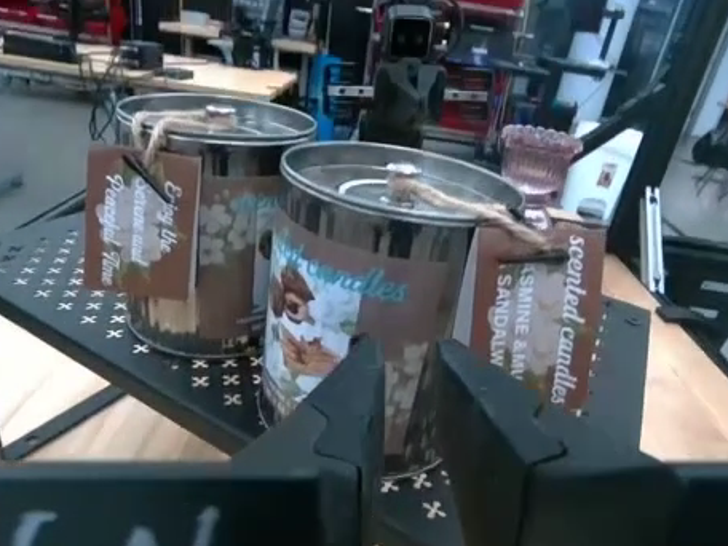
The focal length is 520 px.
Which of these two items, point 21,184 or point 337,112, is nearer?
point 337,112

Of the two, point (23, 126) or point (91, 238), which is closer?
point (91, 238)

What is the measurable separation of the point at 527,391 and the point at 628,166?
837mm

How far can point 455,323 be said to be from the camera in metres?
0.142

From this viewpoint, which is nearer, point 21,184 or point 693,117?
point 693,117

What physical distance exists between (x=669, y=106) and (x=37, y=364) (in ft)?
2.628

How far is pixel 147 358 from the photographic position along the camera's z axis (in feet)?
0.671

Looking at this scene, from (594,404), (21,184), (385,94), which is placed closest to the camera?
(594,404)

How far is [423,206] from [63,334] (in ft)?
0.533

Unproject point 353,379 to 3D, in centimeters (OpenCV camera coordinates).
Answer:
(-0.2, 1.7, 8.2)

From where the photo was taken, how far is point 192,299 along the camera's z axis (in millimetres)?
195

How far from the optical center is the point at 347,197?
0.132 m

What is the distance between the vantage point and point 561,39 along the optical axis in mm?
4209

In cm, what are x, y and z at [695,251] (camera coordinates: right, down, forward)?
(52.8, -3.4, 81.8)

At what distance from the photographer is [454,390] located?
3.43 inches

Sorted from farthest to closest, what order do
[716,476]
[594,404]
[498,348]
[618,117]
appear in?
1. [618,117]
2. [594,404]
3. [498,348]
4. [716,476]

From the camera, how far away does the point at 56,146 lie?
3.550 meters

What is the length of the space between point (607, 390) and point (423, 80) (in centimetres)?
38.4

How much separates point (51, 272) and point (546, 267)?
228mm

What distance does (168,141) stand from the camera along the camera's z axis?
169 mm

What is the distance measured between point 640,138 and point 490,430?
0.827 meters

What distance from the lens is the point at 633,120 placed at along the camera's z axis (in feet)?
2.405

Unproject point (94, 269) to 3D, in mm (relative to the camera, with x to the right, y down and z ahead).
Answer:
(-93, -1, 177)
